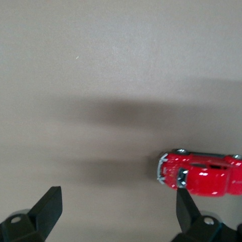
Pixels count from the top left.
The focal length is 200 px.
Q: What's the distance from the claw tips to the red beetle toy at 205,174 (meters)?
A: 0.103 m
